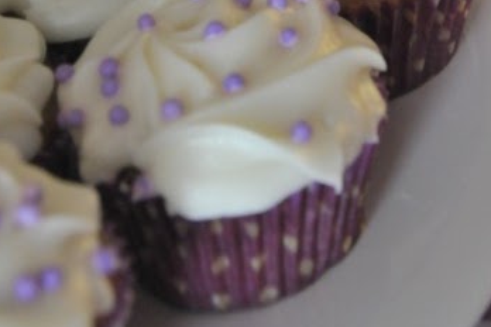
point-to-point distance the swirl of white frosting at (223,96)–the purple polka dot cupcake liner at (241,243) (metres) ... 0.032
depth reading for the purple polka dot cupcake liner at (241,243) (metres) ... 0.403
